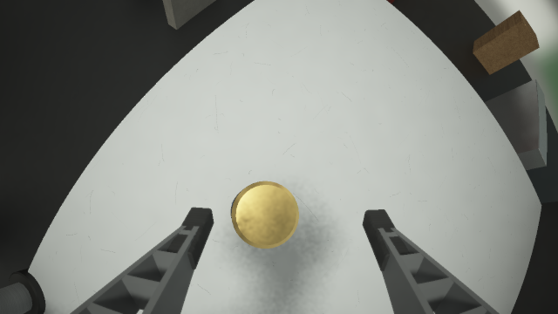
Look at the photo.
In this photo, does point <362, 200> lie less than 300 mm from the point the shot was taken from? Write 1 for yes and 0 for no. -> 0
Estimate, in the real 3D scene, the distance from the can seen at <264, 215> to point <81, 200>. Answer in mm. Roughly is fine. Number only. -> 297
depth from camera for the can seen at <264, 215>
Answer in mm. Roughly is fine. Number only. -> 227
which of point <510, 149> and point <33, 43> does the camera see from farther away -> point <33, 43>
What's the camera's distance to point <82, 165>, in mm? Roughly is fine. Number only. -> 1099
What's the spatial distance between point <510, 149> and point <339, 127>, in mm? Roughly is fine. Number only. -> 637
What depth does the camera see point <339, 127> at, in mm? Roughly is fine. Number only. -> 399
